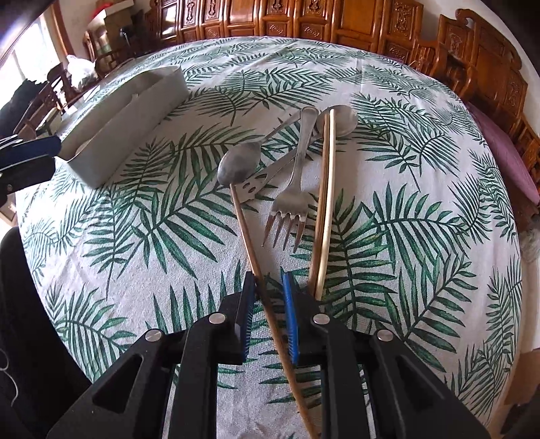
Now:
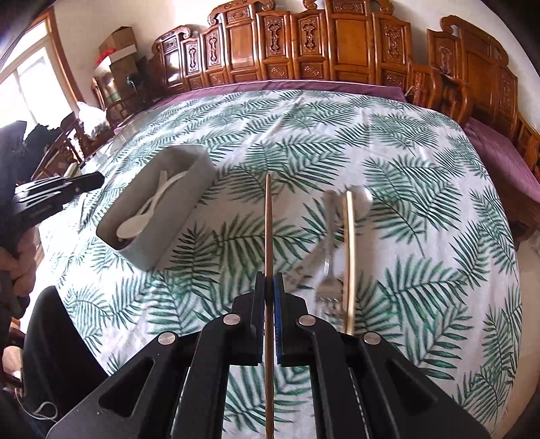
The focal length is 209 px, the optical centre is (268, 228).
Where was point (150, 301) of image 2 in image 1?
[91, 220]
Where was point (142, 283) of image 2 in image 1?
[89, 202]
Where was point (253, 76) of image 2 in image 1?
[250, 31]
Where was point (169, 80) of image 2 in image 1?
[164, 33]
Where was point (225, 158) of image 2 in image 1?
[201, 83]
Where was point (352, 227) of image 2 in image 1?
[332, 143]
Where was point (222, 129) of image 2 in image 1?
[205, 63]
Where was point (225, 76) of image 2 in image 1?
[221, 30]
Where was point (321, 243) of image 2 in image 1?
[291, 153]
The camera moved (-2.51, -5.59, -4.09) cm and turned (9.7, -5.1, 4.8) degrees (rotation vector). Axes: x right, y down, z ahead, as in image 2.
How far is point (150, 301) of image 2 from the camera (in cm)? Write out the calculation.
Match in image 1: (91, 220)
Lens distortion: too large to triangulate
Depth ≈ 21.7 cm
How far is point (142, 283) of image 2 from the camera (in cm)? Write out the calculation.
Match in image 1: (89, 202)
Lens distortion: too large to triangulate
Depth ≈ 23.4 cm
